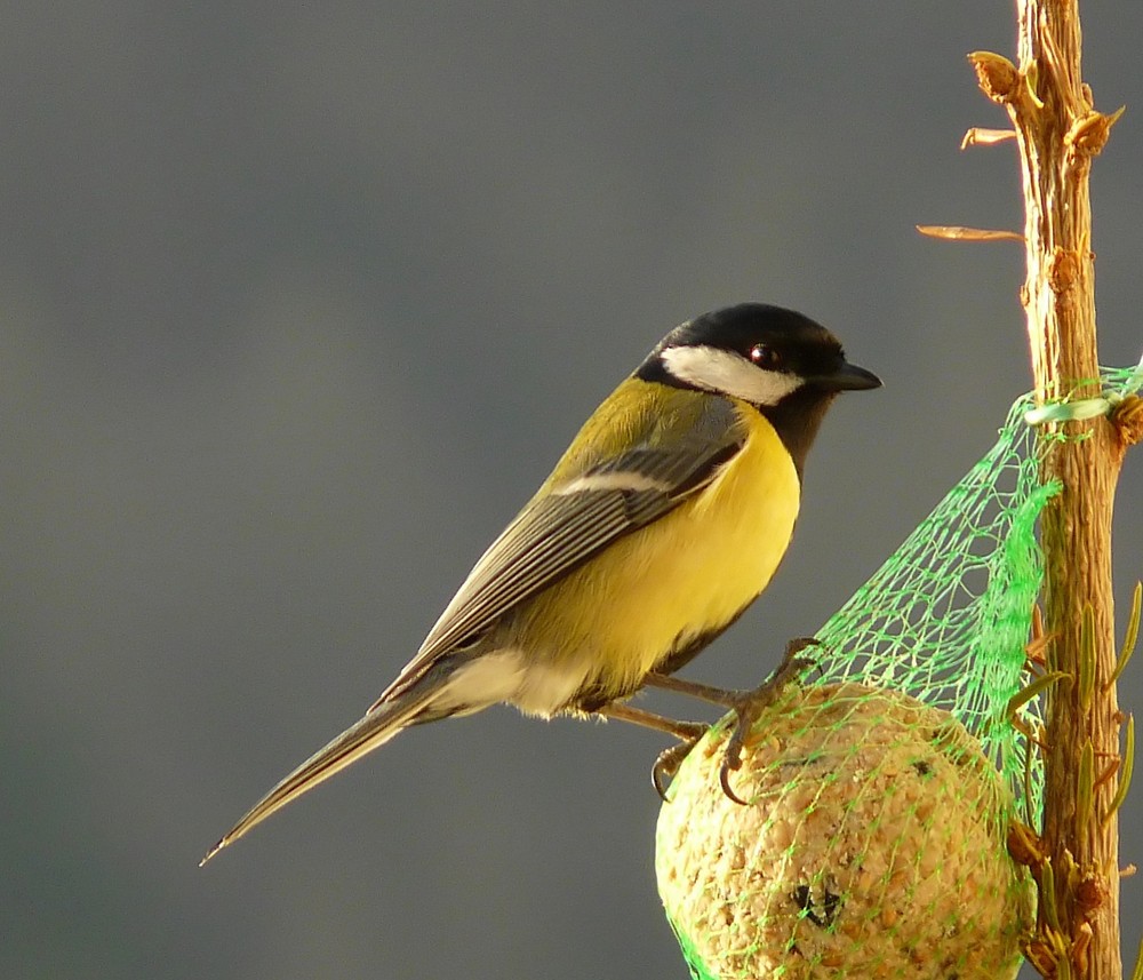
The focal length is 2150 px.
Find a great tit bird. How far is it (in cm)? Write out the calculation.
Pixel: (624, 541)
Edges: (204, 861), (834, 340)
Size in the image = sqrt((834 - 204)^2 + (861 - 340)^2) = 818 px
Actual size: about 12.8 cm
Depth = focal length * actual size / size in the image = 2150 * 12.8 / 818 = 33.6 cm
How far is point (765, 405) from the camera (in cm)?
34.6
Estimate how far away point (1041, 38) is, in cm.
27.4
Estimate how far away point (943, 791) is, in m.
0.269
